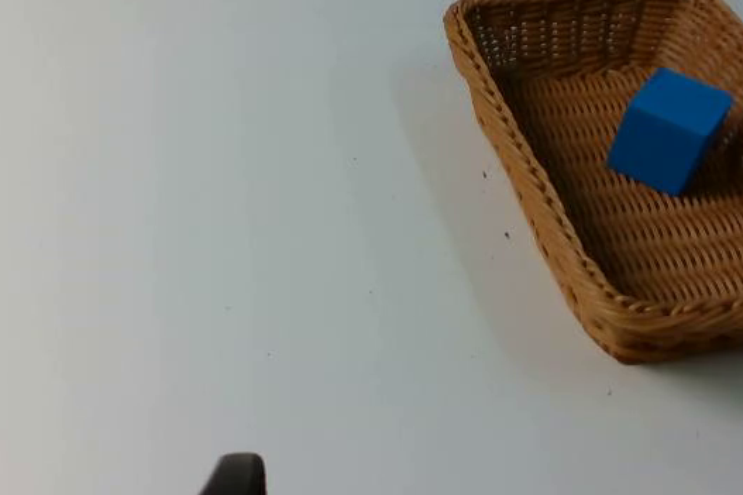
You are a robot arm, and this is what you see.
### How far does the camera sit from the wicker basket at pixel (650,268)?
roughly 0.512 meters

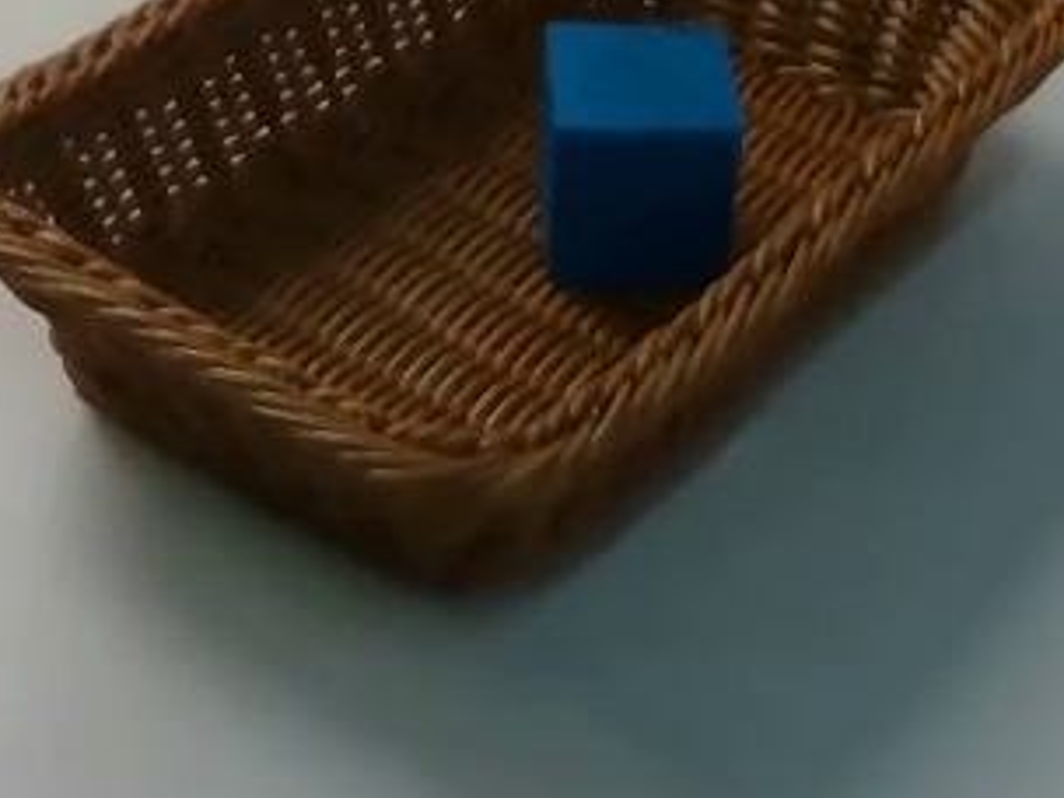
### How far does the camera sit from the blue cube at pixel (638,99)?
roughly 0.558 meters

